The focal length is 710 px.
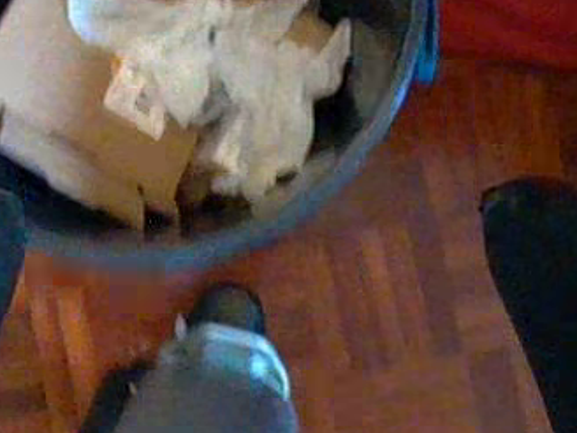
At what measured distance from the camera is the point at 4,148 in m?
0.431

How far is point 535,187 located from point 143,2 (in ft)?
1.251

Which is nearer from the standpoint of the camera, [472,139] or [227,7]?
[227,7]

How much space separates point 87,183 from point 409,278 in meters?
0.294

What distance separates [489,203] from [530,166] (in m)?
0.549

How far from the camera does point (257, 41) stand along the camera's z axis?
46.0 centimetres

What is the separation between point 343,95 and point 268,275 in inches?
7.29

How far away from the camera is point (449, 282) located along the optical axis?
0.621 m

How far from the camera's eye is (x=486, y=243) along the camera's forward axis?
0.104m

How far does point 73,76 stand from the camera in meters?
0.431

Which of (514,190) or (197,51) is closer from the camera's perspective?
(514,190)

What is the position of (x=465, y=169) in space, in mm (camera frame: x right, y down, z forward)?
(152, -41, 614)

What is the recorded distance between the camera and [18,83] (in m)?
0.420

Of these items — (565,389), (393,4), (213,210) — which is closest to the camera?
(565,389)

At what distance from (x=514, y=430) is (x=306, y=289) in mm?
216

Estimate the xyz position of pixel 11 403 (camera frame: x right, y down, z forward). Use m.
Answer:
(-0.240, 0.161, 0.600)

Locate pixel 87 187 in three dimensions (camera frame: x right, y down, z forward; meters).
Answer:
(-0.137, -0.020, 0.467)

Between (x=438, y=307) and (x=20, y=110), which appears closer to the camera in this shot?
(x=20, y=110)

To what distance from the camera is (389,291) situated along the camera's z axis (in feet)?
2.032

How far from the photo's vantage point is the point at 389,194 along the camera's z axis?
2.005 ft

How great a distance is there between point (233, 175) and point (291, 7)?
4.75 inches

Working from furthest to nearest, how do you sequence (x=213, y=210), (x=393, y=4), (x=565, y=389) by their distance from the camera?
(x=213, y=210), (x=393, y=4), (x=565, y=389)

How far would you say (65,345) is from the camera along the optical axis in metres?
0.598
